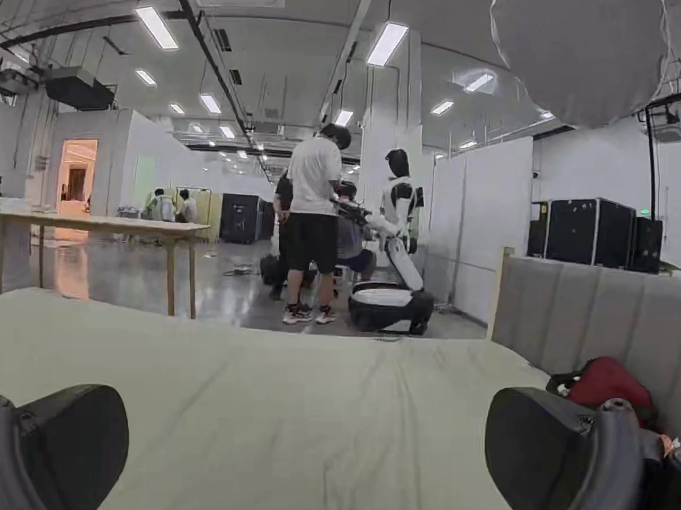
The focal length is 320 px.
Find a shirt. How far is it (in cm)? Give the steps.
Location: (317, 161)
Endpoints: (311, 212), (317, 136)
Apparent span = √((317 − 311)² + (212 − 136)²) = 76 px
True span ≈ 63.9 cm
Distance from the camera = focal length × true span / apparent span = 320 × 63.9 / 76 = 269.1 cm
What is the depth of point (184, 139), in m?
8.18
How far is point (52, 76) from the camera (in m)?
4.52
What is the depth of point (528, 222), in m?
2.29
